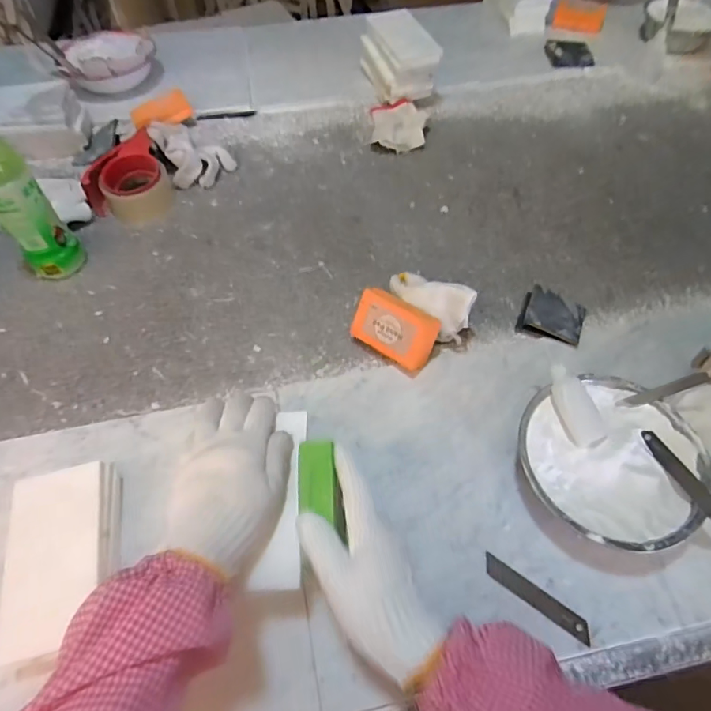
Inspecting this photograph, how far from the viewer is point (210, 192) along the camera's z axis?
29.07 inches

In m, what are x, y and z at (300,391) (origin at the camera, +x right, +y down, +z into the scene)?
(-0.061, 0.040, 0.532)

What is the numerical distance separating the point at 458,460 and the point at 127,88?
0.869 meters

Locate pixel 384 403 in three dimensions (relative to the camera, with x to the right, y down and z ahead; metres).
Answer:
(0.031, 0.052, 0.516)

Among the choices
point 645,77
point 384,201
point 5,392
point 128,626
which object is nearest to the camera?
point 128,626

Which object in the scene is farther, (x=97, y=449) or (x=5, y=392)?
(x=5, y=392)

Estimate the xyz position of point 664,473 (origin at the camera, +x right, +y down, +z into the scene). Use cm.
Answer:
(28.2, 10.8, 43.5)

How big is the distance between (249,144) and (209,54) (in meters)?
0.326

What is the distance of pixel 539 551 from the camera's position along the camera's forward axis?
0.435 metres

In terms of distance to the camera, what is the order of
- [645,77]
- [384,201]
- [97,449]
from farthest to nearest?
[645,77] → [384,201] → [97,449]

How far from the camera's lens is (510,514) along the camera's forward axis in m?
0.455

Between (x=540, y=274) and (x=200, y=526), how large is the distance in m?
0.527

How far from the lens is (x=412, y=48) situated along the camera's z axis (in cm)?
79.5

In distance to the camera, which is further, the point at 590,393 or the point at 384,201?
the point at 384,201

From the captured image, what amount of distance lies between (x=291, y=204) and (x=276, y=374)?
309 mm

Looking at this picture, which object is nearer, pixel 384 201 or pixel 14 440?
pixel 14 440

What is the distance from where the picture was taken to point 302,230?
2.279 ft

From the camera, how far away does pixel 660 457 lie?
17.37 inches

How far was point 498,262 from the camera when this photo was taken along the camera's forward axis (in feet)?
2.162

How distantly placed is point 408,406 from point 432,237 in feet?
0.949

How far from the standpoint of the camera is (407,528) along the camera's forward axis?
0.446 metres

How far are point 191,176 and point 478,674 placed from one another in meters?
0.718

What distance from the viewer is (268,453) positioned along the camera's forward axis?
39.5 centimetres
